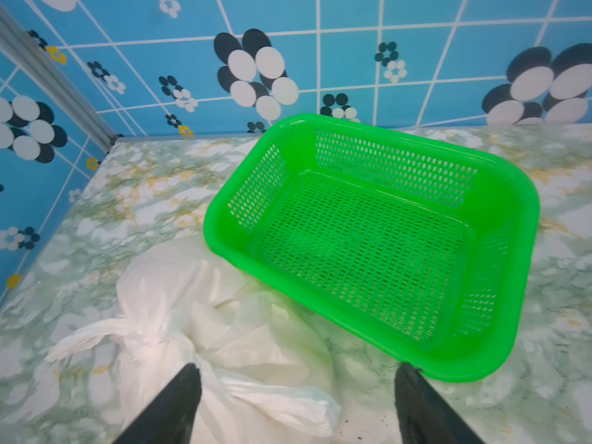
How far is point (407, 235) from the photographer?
1.318ft

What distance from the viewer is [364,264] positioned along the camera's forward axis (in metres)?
0.39

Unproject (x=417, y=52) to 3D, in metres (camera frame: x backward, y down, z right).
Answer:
(-0.436, -0.258, 0.197)

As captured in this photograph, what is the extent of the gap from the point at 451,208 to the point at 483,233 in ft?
0.17

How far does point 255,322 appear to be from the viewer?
0.941 ft

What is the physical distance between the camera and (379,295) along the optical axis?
0.37m

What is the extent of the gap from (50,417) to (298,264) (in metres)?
0.40

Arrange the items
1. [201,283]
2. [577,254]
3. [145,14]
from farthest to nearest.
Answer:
1. [145,14]
2. [577,254]
3. [201,283]

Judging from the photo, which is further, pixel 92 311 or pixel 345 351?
pixel 92 311

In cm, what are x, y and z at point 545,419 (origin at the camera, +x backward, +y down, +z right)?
(-27.4, 19.1, 25.6)

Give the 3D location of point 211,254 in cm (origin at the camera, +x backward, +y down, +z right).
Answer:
(-32.8, 3.8, -10.2)

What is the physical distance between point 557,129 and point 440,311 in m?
0.37

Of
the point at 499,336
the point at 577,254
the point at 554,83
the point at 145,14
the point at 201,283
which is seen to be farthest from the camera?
the point at 145,14

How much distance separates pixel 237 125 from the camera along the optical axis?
0.63m

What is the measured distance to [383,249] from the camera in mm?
399

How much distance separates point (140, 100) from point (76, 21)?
0.16m

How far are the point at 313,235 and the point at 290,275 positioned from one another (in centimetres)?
7.1

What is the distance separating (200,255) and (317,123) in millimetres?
264

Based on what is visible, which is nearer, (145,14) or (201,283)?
(201,283)

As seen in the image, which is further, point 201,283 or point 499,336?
point 201,283

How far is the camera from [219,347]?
26.8 centimetres

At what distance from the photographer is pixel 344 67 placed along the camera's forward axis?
48.0cm

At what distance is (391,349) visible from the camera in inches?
9.84
